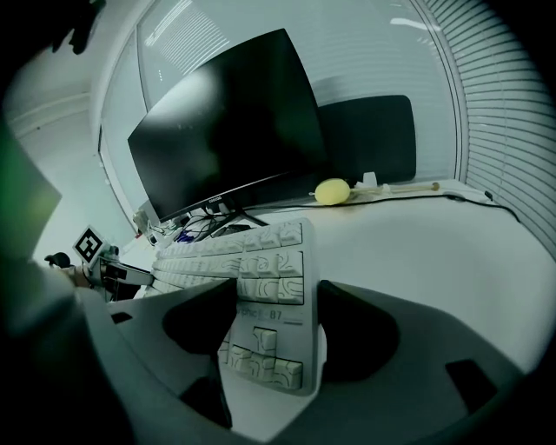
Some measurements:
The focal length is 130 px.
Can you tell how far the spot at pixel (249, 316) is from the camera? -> About 7.7 centimeters.
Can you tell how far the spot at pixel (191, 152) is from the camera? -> About 29.0 centimeters.
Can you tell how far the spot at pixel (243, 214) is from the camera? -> About 42.7 centimeters.
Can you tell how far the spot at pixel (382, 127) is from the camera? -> About 24.3 centimeters.
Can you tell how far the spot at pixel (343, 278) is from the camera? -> About 16.1 centimeters.
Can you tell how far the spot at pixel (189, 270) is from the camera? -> About 11.4 centimeters.
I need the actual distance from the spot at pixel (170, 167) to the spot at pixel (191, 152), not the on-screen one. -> Just about 9.8 centimeters.
